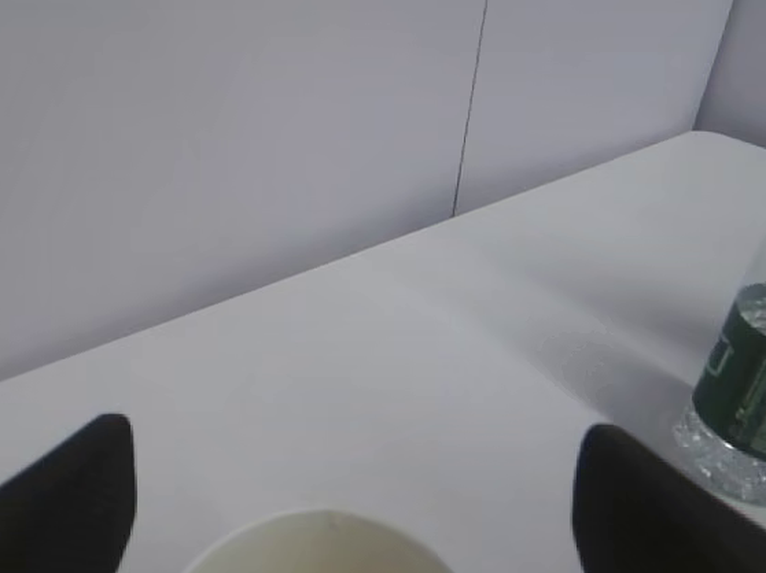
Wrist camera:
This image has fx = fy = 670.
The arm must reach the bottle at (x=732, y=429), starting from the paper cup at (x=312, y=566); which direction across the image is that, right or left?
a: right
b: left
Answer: a
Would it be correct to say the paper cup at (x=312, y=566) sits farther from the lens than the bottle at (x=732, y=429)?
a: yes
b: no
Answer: b
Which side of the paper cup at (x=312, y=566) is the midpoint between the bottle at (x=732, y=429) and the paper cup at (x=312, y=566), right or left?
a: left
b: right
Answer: b
